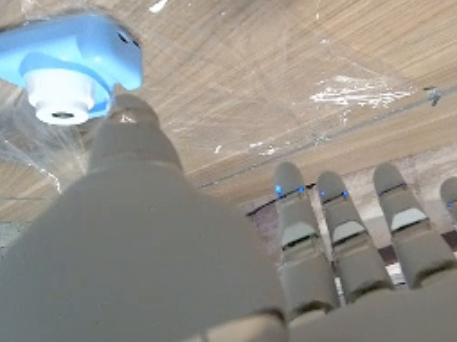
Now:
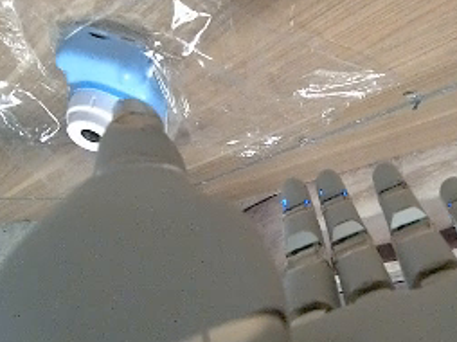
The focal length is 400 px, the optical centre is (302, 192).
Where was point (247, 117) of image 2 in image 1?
[258, 118]
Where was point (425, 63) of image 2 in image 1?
[447, 58]
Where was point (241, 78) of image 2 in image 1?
[262, 74]
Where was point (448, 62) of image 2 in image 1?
out of view
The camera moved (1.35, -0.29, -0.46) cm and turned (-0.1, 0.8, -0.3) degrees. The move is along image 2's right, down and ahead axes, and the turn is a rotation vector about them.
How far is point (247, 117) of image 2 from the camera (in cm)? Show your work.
Same point in image 1: (258, 118)
Lens distortion: small, but non-square pixels can throw off triangulation
Depth ≈ 44.2 cm
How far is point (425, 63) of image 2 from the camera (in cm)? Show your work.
Same point in image 1: (447, 58)
Lens distortion: small, but non-square pixels can throw off triangulation
Depth ≈ 37.7 cm
